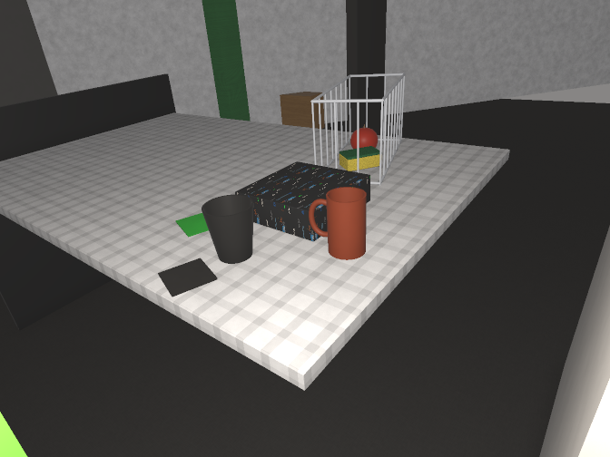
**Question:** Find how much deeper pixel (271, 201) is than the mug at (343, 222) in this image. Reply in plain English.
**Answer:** Approximately 11.8cm.

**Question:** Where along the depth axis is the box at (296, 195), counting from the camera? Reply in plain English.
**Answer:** About 80.0cm.

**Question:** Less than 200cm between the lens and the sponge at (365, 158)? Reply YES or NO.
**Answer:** YES

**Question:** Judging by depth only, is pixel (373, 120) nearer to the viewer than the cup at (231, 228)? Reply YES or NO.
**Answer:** NO

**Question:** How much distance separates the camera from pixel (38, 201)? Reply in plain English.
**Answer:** Depth: 102.5cm.

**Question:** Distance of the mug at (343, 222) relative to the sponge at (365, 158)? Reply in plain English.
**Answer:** 44.3cm or so.

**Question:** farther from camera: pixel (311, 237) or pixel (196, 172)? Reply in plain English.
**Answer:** It would be pixel (196, 172).

